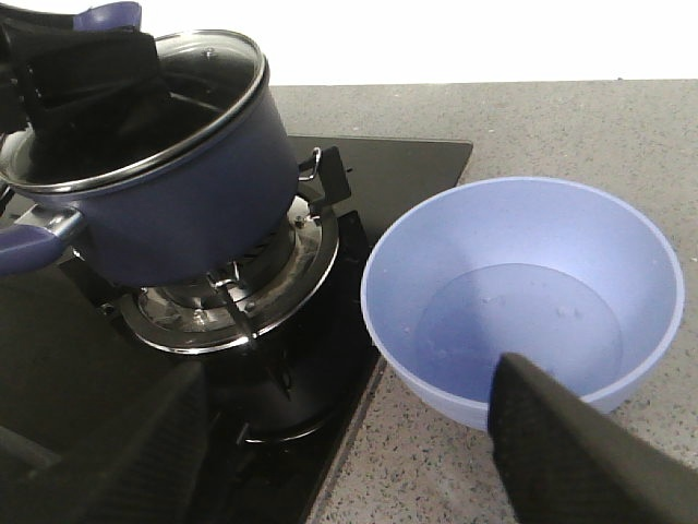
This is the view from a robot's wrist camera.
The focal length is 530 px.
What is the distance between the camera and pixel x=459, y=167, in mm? It's roughly 441 millimetres from the lens.
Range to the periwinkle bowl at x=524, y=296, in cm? Roughly 32.0 centimetres from the viewpoint.
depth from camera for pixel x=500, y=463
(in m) I'd estimate 0.111 metres.
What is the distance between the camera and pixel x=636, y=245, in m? I'd say 0.275 metres.
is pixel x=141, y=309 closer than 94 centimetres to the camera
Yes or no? Yes
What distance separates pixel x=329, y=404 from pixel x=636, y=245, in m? It's about 0.189 metres.
